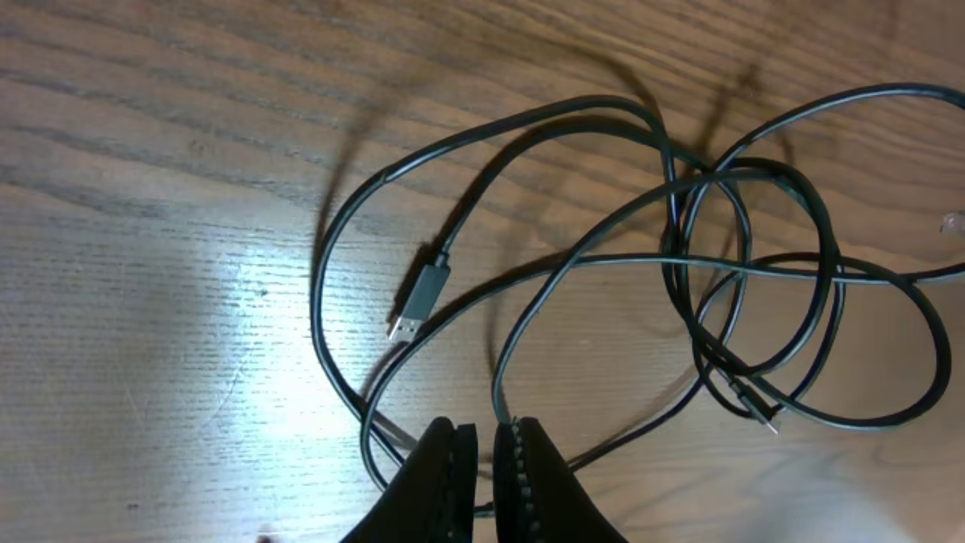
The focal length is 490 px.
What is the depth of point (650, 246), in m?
0.25
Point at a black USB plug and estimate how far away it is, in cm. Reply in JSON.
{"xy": [424, 285], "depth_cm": 21.1}
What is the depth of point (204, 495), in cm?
23.2
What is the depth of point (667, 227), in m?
0.25
